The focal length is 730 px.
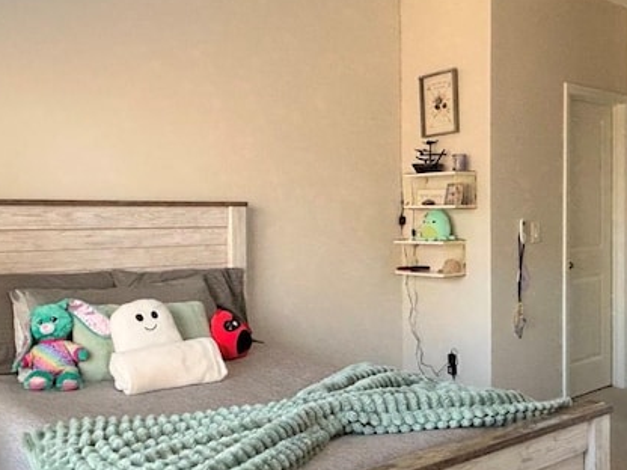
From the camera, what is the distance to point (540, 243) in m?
4.27

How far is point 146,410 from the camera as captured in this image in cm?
222

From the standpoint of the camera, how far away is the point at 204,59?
11.8ft

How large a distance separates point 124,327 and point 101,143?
3.18ft

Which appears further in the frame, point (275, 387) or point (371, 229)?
point (371, 229)

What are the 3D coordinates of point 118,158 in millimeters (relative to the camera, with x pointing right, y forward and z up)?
(-866, 3305, 338)

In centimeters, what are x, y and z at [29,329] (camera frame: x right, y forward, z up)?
(-103, 270, -34)

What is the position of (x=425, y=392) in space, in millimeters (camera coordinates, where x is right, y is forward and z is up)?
(325, 2087, -456)

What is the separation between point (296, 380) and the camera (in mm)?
2640

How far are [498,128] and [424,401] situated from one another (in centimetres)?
236

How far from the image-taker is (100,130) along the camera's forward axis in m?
3.25

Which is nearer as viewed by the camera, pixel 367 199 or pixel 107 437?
pixel 107 437

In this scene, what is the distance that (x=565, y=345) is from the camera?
14.5ft

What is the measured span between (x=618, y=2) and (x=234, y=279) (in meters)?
3.23

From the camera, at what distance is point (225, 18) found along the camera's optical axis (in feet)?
12.0

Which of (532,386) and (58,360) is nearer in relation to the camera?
(58,360)

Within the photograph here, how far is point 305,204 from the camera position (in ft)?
13.1

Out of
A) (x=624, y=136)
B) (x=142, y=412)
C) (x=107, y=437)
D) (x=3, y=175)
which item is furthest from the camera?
(x=624, y=136)

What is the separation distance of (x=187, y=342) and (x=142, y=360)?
219 mm

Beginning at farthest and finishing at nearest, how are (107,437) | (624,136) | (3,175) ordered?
(624,136) > (3,175) > (107,437)

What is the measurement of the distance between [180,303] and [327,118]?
5.12 feet

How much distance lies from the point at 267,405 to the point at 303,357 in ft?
3.38

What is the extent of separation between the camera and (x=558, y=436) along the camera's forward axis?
2.05 metres
